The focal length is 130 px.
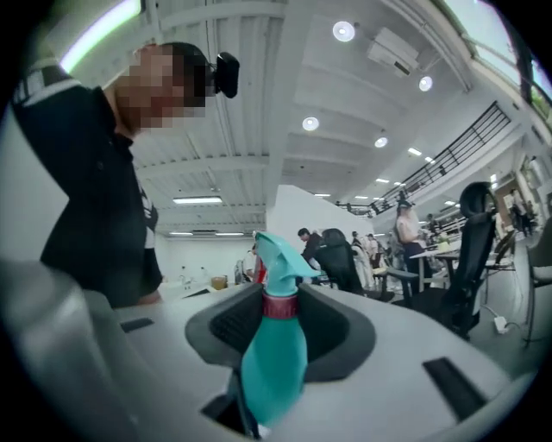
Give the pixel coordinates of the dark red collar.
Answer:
(279, 306)

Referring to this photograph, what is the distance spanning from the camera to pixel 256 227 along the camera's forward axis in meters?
5.093
